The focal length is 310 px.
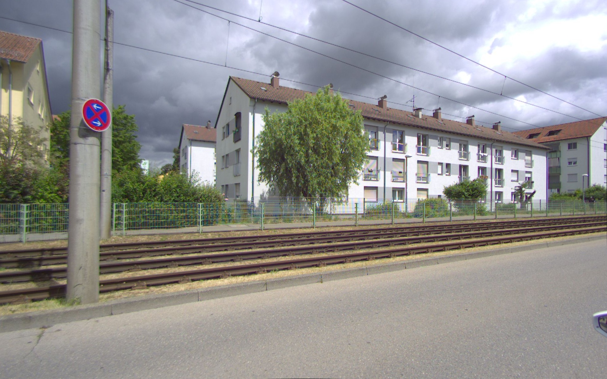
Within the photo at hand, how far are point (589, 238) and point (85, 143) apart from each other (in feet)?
157

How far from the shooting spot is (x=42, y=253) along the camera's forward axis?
8189mm

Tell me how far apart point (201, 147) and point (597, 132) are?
69740 millimetres

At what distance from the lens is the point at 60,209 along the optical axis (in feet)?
37.5

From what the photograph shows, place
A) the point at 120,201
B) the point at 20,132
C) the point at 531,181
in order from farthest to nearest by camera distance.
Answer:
the point at 531,181
the point at 20,132
the point at 120,201

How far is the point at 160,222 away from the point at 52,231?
3.51 m

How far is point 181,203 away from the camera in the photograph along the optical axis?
13337 millimetres

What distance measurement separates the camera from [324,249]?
916 cm

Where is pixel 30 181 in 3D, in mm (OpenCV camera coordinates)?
(-9706, -360, 10978)

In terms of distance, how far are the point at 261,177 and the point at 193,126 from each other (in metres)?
39.9

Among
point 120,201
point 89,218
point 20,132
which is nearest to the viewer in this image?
point 120,201

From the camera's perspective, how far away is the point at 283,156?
1997 centimetres

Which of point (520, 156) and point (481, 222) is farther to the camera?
point (520, 156)

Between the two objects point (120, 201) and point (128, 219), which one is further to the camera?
point (128, 219)

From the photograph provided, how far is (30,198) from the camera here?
1087 centimetres

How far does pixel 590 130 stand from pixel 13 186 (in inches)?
2947

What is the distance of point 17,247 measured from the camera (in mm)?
8559

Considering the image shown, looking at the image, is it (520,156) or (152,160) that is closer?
(152,160)

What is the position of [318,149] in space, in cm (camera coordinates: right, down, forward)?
(79, -252, 1915)

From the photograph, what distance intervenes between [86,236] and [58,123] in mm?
37711

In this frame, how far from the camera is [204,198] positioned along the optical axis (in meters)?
13.9

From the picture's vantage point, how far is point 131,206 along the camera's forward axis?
40.7ft

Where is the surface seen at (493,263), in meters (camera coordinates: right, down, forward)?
(4.08, 1.49, 6.75)
